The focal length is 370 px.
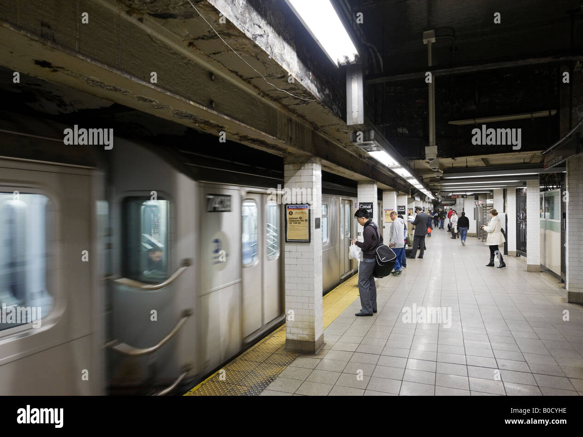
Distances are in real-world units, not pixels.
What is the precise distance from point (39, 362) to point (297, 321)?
296 centimetres

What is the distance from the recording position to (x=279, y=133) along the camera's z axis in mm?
3711

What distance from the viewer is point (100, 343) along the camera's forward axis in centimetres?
262

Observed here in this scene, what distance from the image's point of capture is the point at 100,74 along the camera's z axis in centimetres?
184

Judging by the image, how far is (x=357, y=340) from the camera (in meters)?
4.94

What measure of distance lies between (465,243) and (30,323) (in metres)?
18.9

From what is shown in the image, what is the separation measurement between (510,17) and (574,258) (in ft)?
14.5

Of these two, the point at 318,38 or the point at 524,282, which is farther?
the point at 524,282

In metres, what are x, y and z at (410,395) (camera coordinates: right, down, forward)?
(1.12, 1.67, 3.46)

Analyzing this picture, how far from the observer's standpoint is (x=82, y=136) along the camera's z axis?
260cm

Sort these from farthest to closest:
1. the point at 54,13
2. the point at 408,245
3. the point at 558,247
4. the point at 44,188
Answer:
the point at 408,245, the point at 558,247, the point at 44,188, the point at 54,13

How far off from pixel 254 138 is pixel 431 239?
19878mm

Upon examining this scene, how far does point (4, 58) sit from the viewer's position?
1.65 metres

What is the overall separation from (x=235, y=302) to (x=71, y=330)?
2.02 meters

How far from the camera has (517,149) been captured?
735cm

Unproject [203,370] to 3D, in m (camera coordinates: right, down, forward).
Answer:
(-0.88, 1.53, 3.68)

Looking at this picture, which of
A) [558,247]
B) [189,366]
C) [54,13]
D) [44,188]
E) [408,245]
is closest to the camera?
[54,13]

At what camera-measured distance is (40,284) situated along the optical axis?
2.24m

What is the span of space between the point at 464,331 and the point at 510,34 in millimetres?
4349

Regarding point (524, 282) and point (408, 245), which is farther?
point (408, 245)

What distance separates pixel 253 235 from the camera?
4.72 meters

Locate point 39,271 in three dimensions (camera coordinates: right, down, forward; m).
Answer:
(-1.54, 0.32, 2.24)
